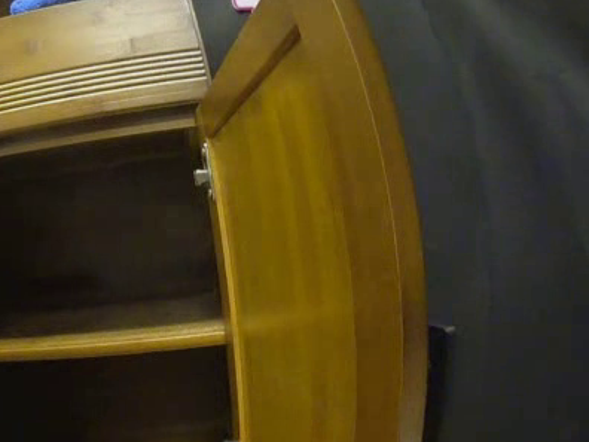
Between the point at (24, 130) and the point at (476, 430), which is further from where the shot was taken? The point at (476, 430).
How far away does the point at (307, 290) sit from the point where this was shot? 242 mm.
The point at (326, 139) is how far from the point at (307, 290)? 90 mm.
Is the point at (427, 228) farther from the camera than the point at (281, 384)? Yes.
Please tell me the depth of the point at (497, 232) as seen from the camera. 1020 mm.
